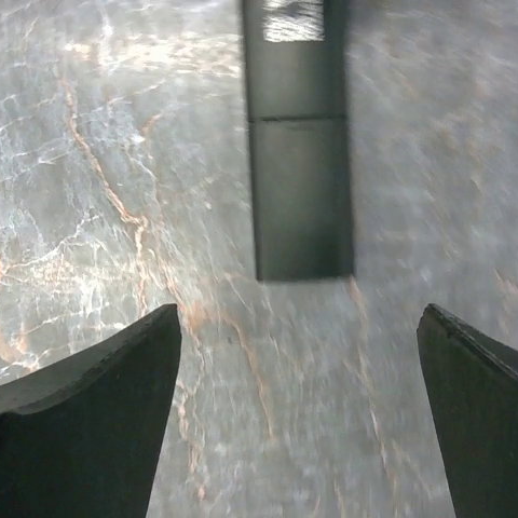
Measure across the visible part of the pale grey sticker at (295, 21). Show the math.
True size ≈ 2.1 cm
Edge pixels: (263, 21), (323, 21)
Size in pixels = 323 − 263 = 60 px
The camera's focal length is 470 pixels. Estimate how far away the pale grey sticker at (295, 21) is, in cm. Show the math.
Distance = focal length × true size / size in pixels = 470 × 2.1 / 60 = 16.4 cm
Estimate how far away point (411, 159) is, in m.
0.191
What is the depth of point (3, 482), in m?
0.061
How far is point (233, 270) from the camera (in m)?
0.200
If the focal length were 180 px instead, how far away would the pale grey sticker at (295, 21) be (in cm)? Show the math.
Distance = focal length × true size / size in pixels = 180 × 2.1 / 60 = 6.3 cm
